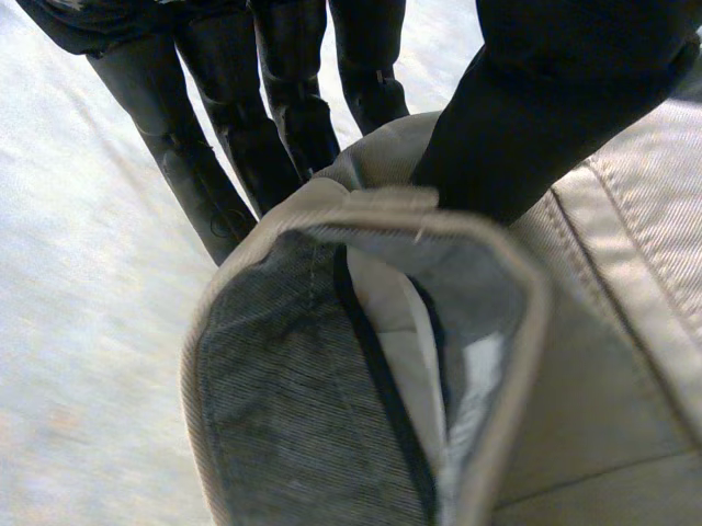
Prompt: Is it the case that point column 412, row 27 lies farther from the camera than point column 93, row 298? Format: JSON
Response: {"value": true}

Prompt: At what distance from the camera does point column 68, row 448 appear? (in cm) Format: JSON
Response: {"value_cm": 54.8}

Prompt: the depth at point column 170, row 416? (in cm) Format: JSON
Response: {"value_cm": 59.2}

Prompt: Camera-to-point column 149, row 332 range? (in cm) Format: JSON
Response: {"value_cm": 62.0}

